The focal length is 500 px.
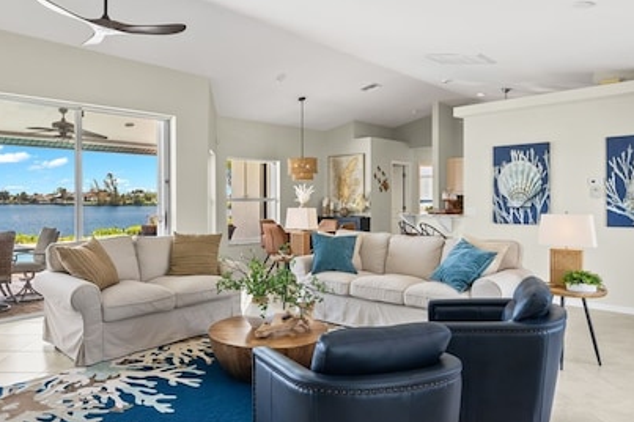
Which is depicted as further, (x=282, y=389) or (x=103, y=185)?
(x=103, y=185)

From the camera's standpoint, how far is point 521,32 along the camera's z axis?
4705 mm

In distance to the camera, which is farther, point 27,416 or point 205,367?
point 205,367

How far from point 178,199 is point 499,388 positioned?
15.5ft

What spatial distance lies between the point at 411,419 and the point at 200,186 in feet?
17.2

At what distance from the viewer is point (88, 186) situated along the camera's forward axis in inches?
221

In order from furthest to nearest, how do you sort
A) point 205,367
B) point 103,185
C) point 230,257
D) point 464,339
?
1. point 230,257
2. point 103,185
3. point 205,367
4. point 464,339

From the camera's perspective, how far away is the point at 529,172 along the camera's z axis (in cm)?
673

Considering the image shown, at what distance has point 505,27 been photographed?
4601 mm

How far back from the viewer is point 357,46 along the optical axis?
613 centimetres

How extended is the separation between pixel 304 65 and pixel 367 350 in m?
6.18

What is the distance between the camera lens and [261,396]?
7.06 feet

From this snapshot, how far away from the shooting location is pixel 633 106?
19.4ft

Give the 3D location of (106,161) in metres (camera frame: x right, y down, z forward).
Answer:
(-2.56, -0.60, 5.76)

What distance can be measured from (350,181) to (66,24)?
684 centimetres

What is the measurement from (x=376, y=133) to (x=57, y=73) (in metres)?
7.52

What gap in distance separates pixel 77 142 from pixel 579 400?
527cm

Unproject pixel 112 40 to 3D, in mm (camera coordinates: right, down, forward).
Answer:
(-2282, -1899, 5284)

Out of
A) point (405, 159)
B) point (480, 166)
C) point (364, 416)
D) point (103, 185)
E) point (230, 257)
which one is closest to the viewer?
point (364, 416)

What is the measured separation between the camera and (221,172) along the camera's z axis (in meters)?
8.83

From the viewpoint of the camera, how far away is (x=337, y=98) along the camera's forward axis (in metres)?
9.16

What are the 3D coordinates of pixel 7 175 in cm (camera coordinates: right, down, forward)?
(-326, -37, 491)

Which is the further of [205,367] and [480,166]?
[480,166]
